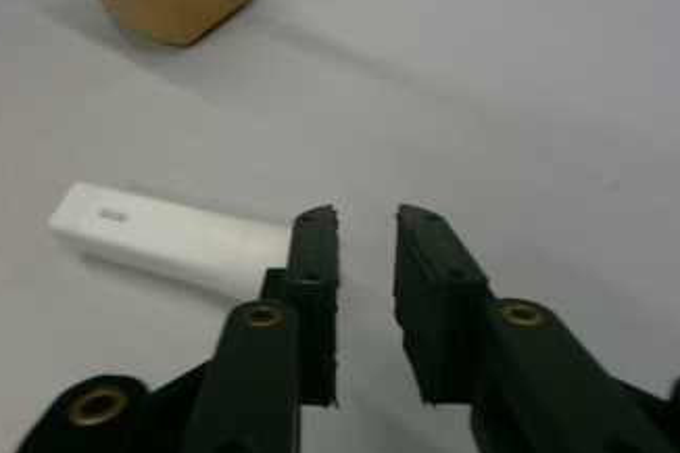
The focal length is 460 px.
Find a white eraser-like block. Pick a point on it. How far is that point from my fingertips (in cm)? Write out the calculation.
Where the fingertips would meet: at (362, 239), depth ≈ 11.2 cm
White eraser-like block: at (215, 249), depth ≈ 13.1 cm
Ahead = object depth − fingertip depth = 13.1 − 11.2 = 1.9 cm
Right of the fingertips ≈ -4.1 cm
Down from the fingertips ≈ 0.4 cm
Total distance = √(ahead² + right² + down²) = √(1.9² + (-4.1)² + 0.4²) = 4.5 cm
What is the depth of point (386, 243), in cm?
14.7
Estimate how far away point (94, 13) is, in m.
0.234
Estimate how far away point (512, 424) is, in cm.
6.4
